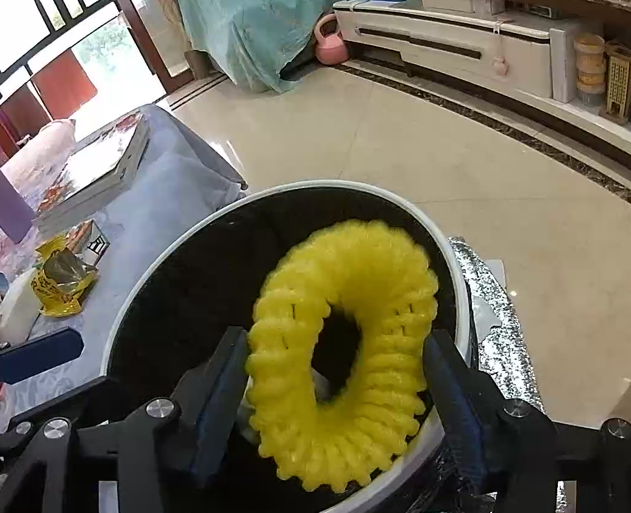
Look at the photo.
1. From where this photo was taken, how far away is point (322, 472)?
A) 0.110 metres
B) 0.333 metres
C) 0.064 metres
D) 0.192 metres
A) 0.110 metres
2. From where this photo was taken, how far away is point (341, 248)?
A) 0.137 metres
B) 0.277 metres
A) 0.137 metres
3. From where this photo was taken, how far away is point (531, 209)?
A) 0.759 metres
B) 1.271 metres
A) 0.759 metres
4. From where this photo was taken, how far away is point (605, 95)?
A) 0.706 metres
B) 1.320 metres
A) 0.706 metres
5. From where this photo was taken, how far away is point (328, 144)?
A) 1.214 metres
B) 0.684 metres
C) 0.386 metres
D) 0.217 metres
A) 1.214 metres
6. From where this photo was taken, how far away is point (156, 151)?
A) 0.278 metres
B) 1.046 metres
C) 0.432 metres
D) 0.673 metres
C) 0.432 metres
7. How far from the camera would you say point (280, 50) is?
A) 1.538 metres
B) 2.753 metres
A) 1.538 metres
